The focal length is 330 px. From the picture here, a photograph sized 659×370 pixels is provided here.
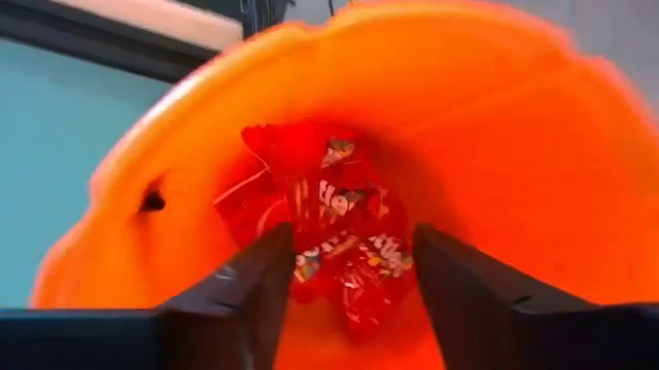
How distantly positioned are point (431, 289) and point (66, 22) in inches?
8.36

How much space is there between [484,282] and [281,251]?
1.87 inches

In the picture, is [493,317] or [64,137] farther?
[64,137]

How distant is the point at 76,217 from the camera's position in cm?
17.9

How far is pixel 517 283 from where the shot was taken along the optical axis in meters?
0.068

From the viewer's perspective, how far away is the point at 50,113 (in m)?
0.173

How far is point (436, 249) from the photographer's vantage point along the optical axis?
8.8 cm

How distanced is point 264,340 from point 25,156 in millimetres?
180

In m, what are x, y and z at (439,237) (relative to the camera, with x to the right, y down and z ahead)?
(0.031, 0.014, 0.094)

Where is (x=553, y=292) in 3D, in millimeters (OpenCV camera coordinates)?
(44, 21, 65)

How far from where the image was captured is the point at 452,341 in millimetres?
82

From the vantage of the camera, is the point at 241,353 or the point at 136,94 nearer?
the point at 241,353

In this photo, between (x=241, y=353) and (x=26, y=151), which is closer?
(x=241, y=353)

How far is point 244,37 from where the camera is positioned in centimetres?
19.1

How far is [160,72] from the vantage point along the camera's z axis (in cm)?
18.2

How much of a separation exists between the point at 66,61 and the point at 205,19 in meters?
0.075

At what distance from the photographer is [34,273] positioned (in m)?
0.175

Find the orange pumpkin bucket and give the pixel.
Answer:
[515, 154]
